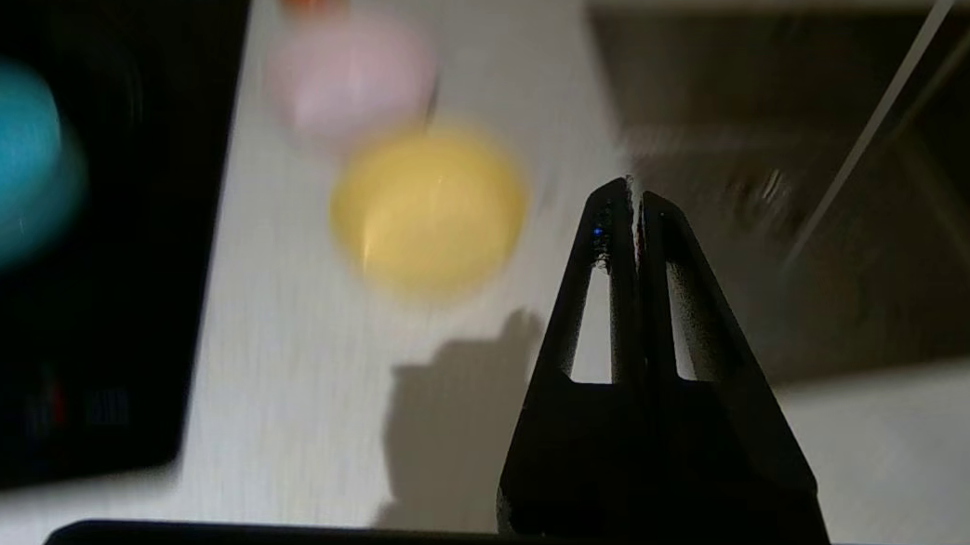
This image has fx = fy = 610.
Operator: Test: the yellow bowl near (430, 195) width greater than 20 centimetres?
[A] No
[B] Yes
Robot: A
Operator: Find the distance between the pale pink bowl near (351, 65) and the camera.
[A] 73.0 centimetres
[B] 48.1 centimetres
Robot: B
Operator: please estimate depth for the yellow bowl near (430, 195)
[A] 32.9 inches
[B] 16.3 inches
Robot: B
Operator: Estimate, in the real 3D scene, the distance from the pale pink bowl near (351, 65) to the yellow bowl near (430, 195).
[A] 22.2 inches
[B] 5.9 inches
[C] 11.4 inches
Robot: B
